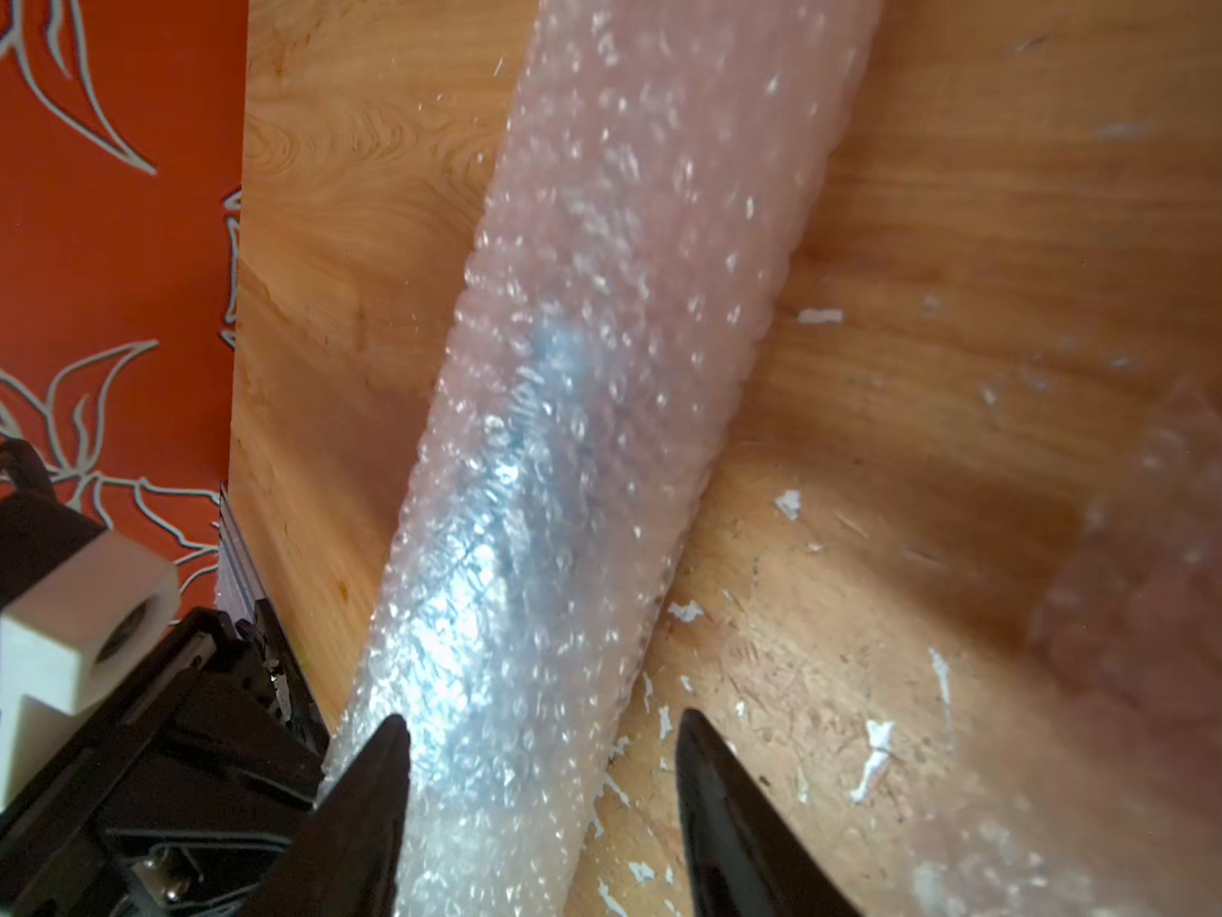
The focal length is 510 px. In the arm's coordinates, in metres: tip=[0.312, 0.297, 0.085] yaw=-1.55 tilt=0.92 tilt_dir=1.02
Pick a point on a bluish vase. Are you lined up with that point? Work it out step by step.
Bluish vase: at (526, 445)
Where the gripper would land, going straight down: (737, 641)
Gap right in the picture ≈ -0.030 m
Gap up in the picture ≈ 0.051 m
Picture right, in the arm's axes = (cos(yaw), sin(yaw)) = (cos(-1.55), sin(-1.55)) = (0.021, -1.000)
Picture up, in the arm's axes = (-sin(yaw), cos(yaw)) = (1.000, 0.021)
Move = gap right * picture right + gap up * picture up = -0.030 * (0.021, -1.000) + 0.051 * (1.000, 0.021) = (0.050, 0.031) m
Target = tip + move = (0.312, 0.297) + (0.050, 0.031) = (0.362, 0.328) m
Length of the move = sqrt(0.050^2 + 0.031^2) = 0.059 m
Lined up (within 0.02 m)? 0.059 >= 0.02, so no
